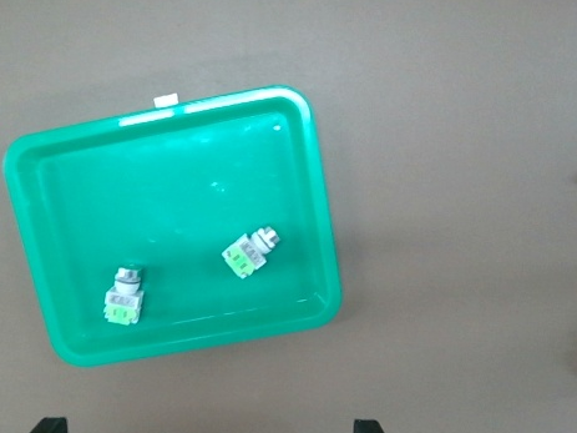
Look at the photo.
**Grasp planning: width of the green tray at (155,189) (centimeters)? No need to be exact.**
33 cm

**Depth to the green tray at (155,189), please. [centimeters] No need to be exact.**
54 cm

